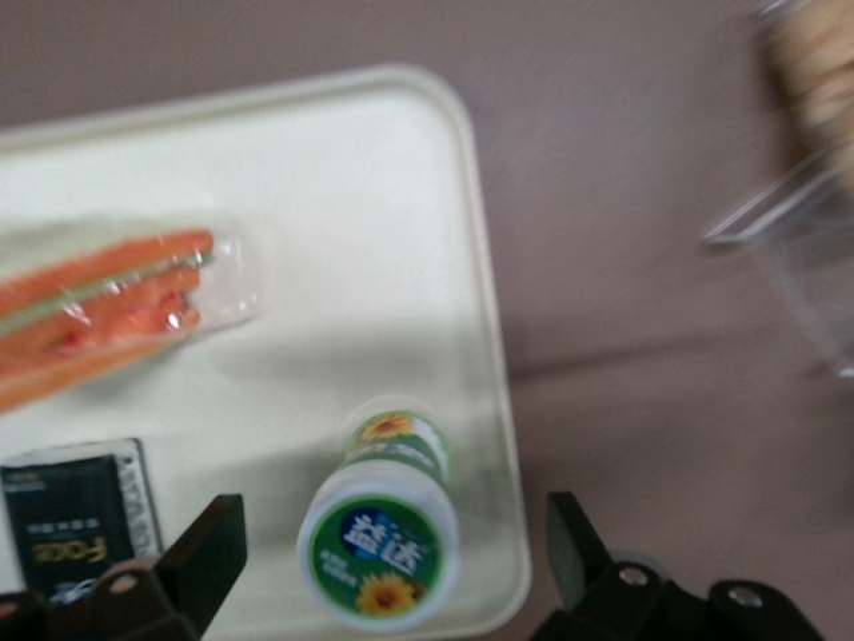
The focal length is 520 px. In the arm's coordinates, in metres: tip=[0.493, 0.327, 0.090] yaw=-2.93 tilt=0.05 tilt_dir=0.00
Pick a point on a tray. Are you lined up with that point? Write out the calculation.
Tray: pixel (334, 241)
Going straight down, the gripper lands at: (400, 496)
Offset right in the image ≈ -0.039 m
Offset up in the image ≈ 0.081 m
Image right, in the arm's axes = (cos(yaw), sin(yaw)) = (cos(-2.93), sin(-2.93)) = (-0.978, -0.210)
Image up, in the arm's axes = (-sin(yaw), cos(yaw)) = (0.210, -0.978)
Move = offset right · image right + offset up · image up = -0.039 · (-0.978, -0.210) + 0.081 · (0.210, -0.978) = (0.055, -0.071) m
Goal = tip + move = (0.493, 0.327) + (0.055, -0.071) = (0.548, 0.256) m
Distance to move = √(0.055² + (-0.071)²) = 0.090 m
Lined up (within 0.02 m)? 0.090 ≥ 0.02, so no
